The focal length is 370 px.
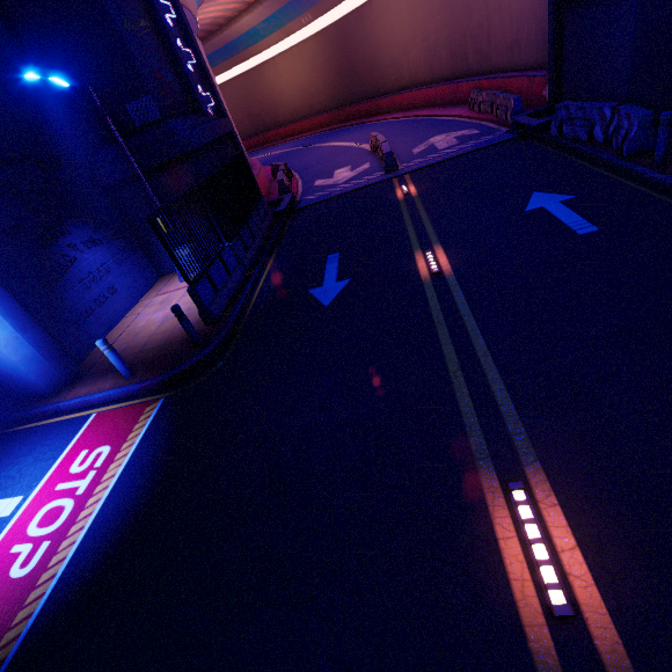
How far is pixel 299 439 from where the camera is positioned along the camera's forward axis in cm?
554

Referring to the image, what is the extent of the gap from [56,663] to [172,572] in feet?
4.54

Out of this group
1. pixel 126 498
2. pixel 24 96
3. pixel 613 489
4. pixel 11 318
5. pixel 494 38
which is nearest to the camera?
pixel 613 489

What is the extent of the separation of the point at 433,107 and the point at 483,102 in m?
8.50

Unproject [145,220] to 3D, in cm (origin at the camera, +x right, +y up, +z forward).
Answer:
(-670, 404, 1299)

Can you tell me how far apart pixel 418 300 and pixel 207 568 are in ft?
18.5

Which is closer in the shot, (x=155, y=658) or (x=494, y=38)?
(x=155, y=658)

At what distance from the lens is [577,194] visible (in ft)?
29.4

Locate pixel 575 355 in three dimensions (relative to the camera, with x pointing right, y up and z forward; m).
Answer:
(3.31, -0.27, 5.15)

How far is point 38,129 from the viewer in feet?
34.3

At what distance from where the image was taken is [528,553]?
3.48m

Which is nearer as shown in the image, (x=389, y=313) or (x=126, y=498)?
(x=126, y=498)

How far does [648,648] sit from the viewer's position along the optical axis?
9.09 feet

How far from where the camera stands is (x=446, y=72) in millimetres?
24548

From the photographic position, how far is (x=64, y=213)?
1062cm

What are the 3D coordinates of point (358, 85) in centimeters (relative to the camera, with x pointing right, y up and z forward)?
(205, 2290, 3397)

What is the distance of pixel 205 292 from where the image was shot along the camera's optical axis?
362 inches

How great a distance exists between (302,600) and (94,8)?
14537 millimetres

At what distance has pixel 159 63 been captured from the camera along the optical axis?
11822 mm

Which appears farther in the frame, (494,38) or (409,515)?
(494,38)

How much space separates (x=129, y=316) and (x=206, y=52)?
42924mm

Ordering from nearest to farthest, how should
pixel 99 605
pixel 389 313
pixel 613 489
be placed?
pixel 613 489 → pixel 99 605 → pixel 389 313

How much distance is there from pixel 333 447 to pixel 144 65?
12.5m
